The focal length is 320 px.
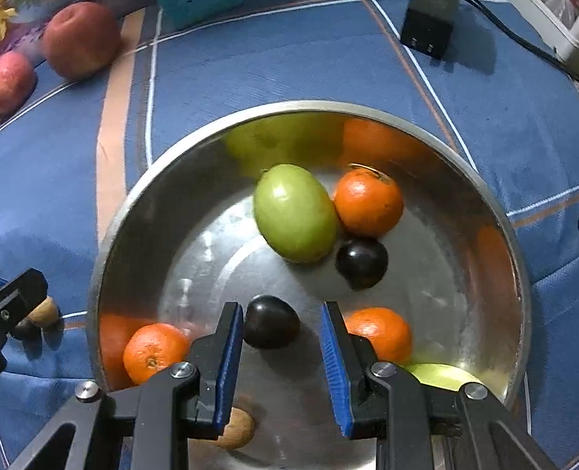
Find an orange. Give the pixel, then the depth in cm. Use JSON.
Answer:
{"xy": [153, 352], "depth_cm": 13.7}

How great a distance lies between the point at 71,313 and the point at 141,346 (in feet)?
0.284

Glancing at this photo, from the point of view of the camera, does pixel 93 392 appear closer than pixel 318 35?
Yes

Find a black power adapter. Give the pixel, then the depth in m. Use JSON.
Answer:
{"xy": [427, 17], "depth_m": 0.169}

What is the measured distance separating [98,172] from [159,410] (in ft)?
0.638

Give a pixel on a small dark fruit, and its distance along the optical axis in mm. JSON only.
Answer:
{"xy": [24, 330], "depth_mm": 163}

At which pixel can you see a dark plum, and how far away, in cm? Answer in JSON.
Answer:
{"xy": [270, 328], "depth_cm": 14.5}

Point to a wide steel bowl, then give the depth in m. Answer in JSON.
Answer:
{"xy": [517, 269], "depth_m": 0.130}

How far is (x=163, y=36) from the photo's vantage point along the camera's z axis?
0.758ft

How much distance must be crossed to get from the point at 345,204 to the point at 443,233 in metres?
0.064

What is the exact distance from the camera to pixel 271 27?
0.219 metres

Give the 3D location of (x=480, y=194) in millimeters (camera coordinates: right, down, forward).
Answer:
(101, -21, 142)

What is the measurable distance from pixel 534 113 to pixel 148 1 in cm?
39.5

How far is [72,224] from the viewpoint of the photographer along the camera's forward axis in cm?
18.9

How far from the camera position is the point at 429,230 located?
169 mm

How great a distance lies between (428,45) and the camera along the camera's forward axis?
0.634ft

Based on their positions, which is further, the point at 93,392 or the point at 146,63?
the point at 146,63

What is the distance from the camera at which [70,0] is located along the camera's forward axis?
208 mm

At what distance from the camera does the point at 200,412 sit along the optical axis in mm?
67

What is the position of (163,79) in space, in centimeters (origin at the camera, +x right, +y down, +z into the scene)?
(-9.9, -12.3, 21.3)

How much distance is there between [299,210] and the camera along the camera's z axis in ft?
0.473

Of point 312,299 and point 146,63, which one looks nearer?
point 312,299

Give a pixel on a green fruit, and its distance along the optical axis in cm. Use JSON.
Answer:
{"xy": [295, 220], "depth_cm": 14.4}
